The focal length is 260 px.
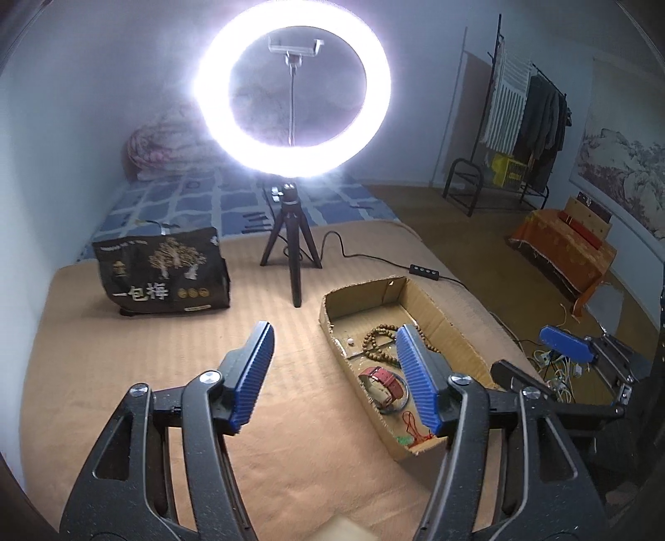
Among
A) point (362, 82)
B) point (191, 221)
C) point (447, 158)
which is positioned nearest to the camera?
point (362, 82)

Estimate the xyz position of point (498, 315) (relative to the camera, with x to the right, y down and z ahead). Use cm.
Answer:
(72.3, 22.8, 93.7)

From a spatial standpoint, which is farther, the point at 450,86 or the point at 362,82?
the point at 450,86

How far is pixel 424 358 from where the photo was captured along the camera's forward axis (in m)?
0.089

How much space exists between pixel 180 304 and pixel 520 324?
122.8 cm

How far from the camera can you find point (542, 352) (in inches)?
29.91

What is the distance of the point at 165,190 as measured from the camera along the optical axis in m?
0.796

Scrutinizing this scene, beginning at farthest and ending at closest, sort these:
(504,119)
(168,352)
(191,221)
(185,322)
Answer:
(504,119) > (191,221) > (185,322) > (168,352)

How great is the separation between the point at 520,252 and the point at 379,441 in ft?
5.604

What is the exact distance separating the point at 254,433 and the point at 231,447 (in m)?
0.037

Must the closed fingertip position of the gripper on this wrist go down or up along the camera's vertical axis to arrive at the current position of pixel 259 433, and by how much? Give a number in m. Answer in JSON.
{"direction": "down", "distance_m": 0.177}

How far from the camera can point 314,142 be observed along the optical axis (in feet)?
1.107

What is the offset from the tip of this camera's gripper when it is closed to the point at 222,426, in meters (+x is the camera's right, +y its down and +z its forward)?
(-0.034, 0.016, -0.068)

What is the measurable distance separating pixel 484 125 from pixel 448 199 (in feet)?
2.330

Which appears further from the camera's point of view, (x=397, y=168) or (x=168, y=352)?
(x=397, y=168)

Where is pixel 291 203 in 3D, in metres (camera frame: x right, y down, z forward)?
(-0.067, -0.095, 0.397)

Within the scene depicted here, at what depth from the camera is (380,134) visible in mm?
1690

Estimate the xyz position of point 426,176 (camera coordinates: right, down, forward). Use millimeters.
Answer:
(816, -764, 2067)

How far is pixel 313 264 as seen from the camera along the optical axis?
21.42 inches

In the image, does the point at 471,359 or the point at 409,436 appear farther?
the point at 471,359

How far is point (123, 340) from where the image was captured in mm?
311

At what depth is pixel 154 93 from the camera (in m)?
0.688

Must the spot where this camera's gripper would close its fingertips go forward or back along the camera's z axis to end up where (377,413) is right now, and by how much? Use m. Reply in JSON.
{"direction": "forward", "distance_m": 0.115}

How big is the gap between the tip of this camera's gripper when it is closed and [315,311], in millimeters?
315

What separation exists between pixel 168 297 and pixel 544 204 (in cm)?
335.4

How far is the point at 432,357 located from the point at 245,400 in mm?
71

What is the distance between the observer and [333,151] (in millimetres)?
347
